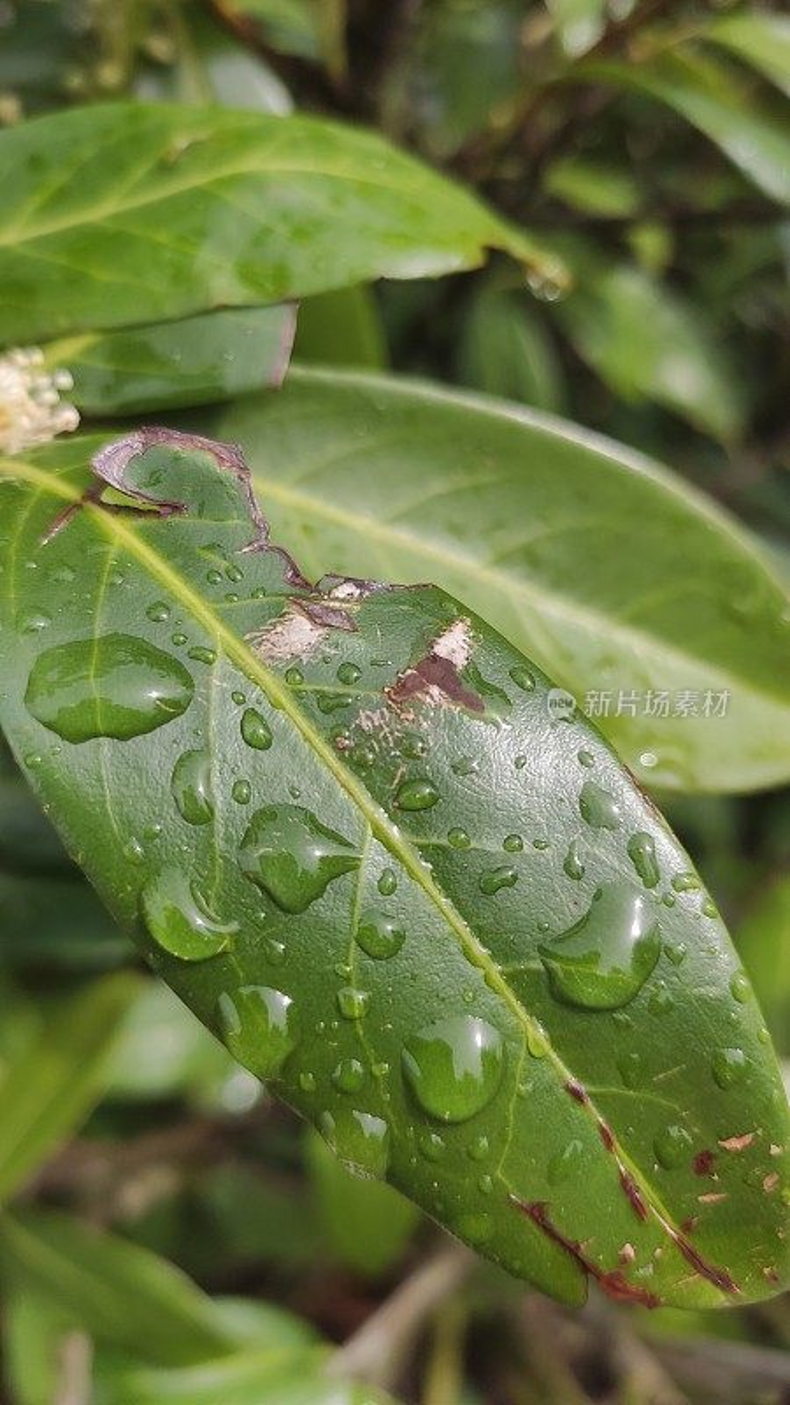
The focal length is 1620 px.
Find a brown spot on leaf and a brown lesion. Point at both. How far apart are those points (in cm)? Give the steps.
Brown spot on leaf: at (592, 1268), depth: about 14.0 cm
Brown lesion: at (158, 506), depth: about 15.6 cm
Offset across the image: about 7.8 cm
Depth offset = 15.6 - 14.0 = 1.6 cm
Total distance = sqrt(offset across the image^2 + depth offset^2) = sqrt(7.8^2 + 1.6^2) = 8.0 cm
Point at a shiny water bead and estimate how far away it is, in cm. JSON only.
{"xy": [107, 689], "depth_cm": 14.2}
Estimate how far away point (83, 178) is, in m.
0.183
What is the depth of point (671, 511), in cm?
18.7
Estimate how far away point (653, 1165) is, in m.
0.140
